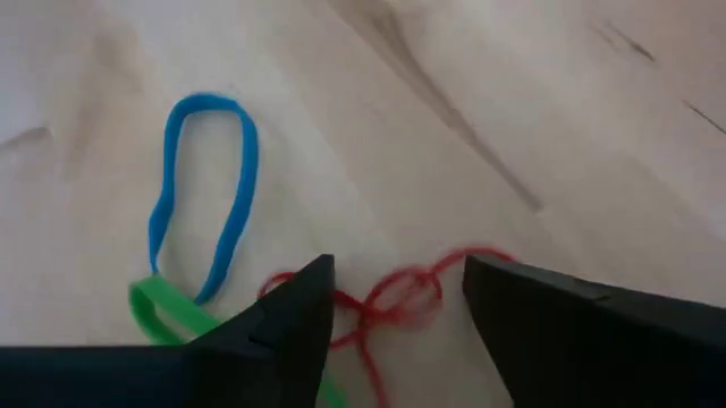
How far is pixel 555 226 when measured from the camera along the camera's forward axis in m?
0.113

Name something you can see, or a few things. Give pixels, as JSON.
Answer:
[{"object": "blue band", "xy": [204, 186]}, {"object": "red band", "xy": [399, 297]}, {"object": "green band", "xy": [159, 312]}]

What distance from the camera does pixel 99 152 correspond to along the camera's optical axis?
130 mm

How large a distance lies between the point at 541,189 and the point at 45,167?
17.0 centimetres

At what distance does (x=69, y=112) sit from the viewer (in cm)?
13.7

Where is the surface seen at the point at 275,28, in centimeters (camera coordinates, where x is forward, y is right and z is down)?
(14.9, -3.7, -7.3)

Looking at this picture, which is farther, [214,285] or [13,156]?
[13,156]

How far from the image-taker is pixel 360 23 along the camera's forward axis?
148mm

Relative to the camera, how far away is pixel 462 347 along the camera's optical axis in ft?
0.332

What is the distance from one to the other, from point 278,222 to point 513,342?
0.074 m

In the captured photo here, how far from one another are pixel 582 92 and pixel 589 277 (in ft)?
0.221

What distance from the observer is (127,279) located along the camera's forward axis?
0.112 m

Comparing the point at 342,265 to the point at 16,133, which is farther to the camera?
the point at 16,133

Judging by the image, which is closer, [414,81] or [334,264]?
[334,264]

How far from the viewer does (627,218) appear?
11.3 centimetres

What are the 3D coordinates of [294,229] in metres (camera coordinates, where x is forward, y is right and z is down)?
(0.116, -0.022, 0.007)

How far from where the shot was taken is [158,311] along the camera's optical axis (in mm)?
108

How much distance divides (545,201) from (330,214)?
0.068m
